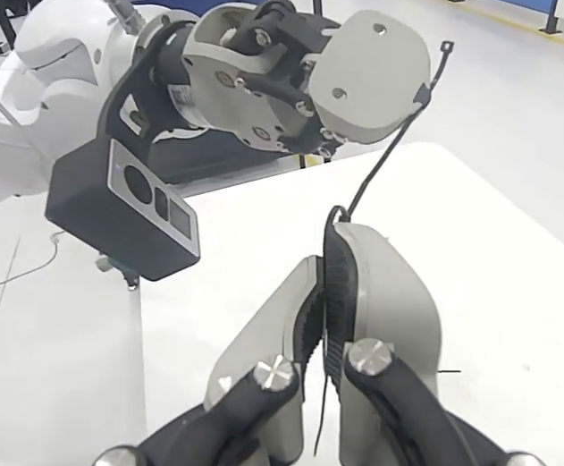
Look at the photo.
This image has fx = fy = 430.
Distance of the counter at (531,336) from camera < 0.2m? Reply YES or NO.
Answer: NO
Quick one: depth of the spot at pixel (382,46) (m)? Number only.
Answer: 0.183
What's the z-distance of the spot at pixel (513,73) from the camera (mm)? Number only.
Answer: 2707
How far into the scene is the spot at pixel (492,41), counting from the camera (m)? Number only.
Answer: 3.197
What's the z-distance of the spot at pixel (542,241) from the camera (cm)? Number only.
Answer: 59.2
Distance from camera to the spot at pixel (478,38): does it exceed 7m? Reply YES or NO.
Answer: NO
